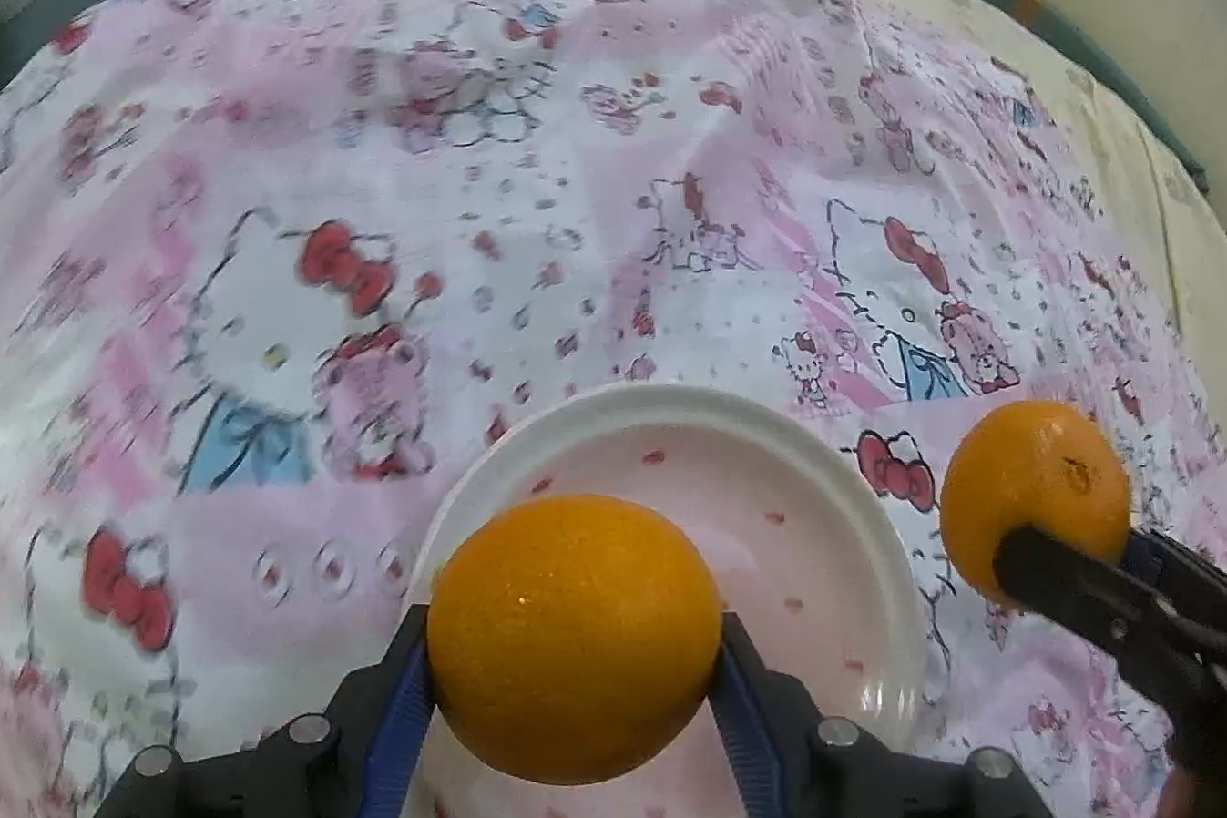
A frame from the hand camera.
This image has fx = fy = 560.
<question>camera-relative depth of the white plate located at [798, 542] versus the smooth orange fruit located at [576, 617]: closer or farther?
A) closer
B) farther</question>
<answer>B) farther</answer>
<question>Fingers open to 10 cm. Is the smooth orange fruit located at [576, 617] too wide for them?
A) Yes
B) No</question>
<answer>B) No</answer>
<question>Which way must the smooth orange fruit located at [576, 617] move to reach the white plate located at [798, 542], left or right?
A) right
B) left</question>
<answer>A) right</answer>
